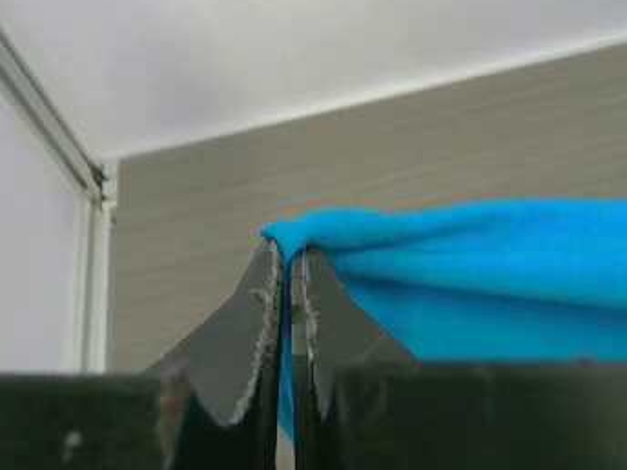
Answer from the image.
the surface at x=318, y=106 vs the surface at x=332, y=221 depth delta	678 mm.
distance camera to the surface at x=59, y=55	725 mm.
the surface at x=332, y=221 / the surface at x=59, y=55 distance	660 mm.
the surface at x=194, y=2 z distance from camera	695 mm.
